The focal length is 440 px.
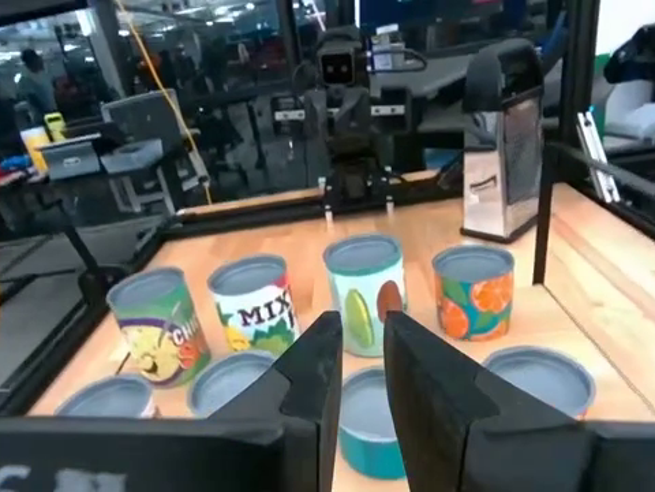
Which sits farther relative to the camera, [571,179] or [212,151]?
[212,151]

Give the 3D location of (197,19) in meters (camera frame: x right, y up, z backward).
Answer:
(-0.947, 1.639, -3.189)

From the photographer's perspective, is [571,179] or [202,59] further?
[202,59]

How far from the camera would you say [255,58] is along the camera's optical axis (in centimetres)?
334.3

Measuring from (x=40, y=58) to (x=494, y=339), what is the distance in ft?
12.784

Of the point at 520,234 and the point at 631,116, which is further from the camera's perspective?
the point at 631,116

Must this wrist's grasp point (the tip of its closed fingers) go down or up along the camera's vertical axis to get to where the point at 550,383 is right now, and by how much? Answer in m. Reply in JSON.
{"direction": "down", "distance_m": 0.066}

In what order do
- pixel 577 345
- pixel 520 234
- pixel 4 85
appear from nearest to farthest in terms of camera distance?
pixel 577 345 → pixel 520 234 → pixel 4 85

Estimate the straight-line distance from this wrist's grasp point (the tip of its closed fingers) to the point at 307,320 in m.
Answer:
0.404

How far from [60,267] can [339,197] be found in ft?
9.982

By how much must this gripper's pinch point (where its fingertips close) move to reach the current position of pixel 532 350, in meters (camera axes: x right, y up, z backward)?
(0.129, -0.049, -0.186)

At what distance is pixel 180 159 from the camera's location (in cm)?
256.6

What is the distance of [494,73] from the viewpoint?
0.530 m

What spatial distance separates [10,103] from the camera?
127.41 inches

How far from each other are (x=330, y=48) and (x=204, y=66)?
3.069m

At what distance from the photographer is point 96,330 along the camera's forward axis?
1.849 feet

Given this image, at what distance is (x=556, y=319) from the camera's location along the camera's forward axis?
14.65 inches

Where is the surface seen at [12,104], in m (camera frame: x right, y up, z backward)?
(-2.354, 1.057, -3.243)

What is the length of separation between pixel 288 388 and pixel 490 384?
3.1 centimetres

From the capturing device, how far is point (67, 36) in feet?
10.436

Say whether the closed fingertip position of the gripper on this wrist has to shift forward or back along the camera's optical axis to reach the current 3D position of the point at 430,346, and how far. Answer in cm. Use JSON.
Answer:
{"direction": "back", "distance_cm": 2.5}

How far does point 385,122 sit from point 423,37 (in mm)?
600

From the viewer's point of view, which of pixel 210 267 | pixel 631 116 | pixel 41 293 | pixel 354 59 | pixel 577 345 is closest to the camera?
pixel 577 345

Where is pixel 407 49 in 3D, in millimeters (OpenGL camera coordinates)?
(184, 452, -1025)

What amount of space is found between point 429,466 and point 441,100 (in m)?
1.156

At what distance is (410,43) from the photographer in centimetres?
105.1

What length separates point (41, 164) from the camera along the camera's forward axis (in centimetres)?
203.6
